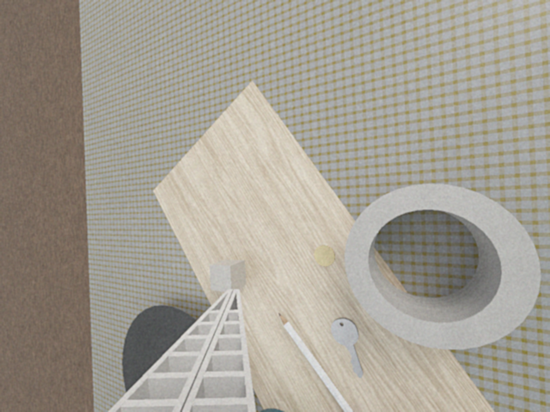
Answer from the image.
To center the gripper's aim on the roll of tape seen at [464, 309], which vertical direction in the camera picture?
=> down
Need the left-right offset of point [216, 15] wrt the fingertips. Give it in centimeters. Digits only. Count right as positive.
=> -4.8
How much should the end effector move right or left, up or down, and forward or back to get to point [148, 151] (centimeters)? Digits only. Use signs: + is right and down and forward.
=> -16.2, -9.7, 23.7
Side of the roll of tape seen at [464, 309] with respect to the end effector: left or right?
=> right
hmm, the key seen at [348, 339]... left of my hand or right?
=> right
